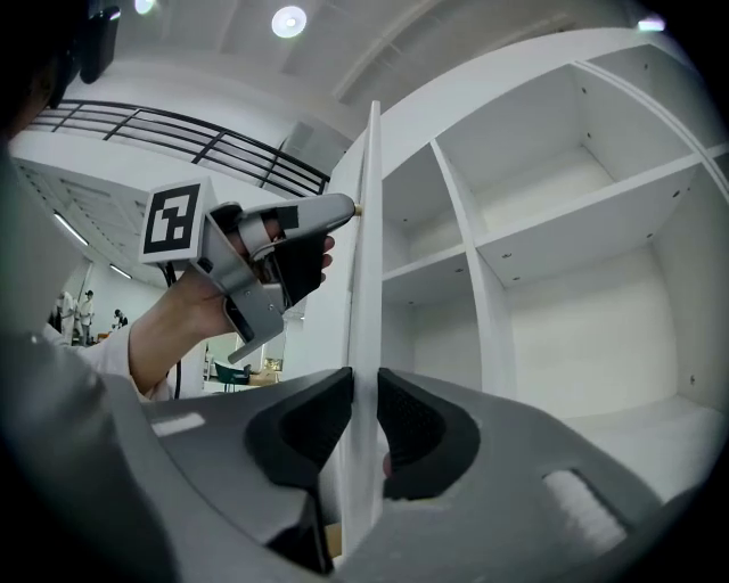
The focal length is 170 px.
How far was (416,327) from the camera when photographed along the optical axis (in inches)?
20.15

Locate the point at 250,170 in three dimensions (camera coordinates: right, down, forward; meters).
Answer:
(-1.444, -1.490, 1.680)

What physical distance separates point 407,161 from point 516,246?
351 mm

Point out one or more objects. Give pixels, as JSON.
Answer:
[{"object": "cabinet door", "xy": [362, 308]}, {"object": "open shelf bays", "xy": [571, 238]}]

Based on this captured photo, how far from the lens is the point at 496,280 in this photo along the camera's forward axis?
10.37 inches

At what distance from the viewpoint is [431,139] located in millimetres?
315

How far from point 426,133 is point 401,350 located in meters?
1.020

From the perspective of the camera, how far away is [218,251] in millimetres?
99

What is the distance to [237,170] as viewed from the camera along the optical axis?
156.8 centimetres

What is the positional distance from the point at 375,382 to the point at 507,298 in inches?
15.46

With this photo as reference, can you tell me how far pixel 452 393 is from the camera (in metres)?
0.068

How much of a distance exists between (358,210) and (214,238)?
0.426 feet

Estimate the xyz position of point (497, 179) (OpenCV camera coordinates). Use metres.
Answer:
(0.384, -0.316, 0.376)

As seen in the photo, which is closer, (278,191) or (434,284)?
(434,284)

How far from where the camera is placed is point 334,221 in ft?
0.502

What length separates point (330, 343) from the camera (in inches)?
36.53

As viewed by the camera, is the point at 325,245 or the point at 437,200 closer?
the point at 325,245
